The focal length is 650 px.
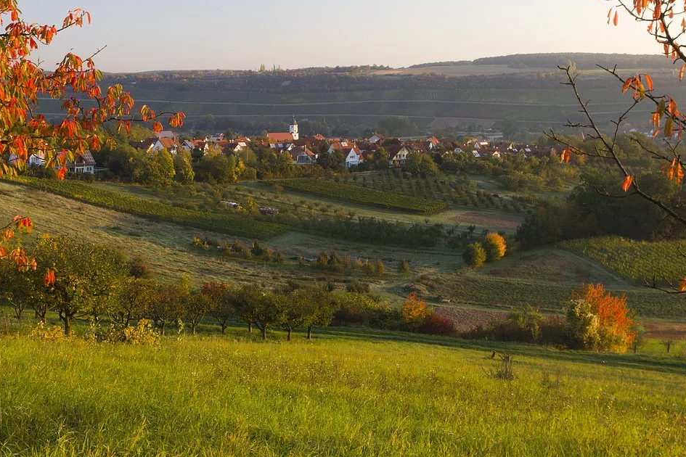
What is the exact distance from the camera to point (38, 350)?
364 inches

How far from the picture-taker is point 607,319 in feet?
149

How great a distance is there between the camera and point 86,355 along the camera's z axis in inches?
362

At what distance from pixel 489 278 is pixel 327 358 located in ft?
155

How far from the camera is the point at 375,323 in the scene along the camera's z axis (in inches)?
1835

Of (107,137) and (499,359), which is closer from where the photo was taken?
(107,137)

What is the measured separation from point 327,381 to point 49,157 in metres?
5.04

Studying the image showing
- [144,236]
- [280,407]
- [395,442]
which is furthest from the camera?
[144,236]

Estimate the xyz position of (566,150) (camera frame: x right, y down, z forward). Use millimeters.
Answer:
(1756, -622, 5386)

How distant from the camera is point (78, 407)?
5158mm

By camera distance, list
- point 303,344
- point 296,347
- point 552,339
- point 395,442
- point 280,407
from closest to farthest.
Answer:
point 395,442, point 280,407, point 296,347, point 303,344, point 552,339

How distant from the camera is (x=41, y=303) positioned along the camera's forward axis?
77.6ft

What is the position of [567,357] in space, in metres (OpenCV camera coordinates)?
(11.27, 6.58, 34.64)

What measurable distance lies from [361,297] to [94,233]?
83.4ft

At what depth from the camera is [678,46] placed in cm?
509

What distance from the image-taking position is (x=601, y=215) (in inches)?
2907

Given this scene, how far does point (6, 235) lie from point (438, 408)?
5006mm

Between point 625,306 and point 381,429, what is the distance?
48284mm

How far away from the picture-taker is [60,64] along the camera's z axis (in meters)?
5.96

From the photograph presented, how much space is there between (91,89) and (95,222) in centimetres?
5895

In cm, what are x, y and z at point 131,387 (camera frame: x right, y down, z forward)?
(-215, 162, 648)

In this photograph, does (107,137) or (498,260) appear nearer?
(107,137)

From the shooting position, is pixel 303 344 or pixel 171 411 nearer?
pixel 171 411
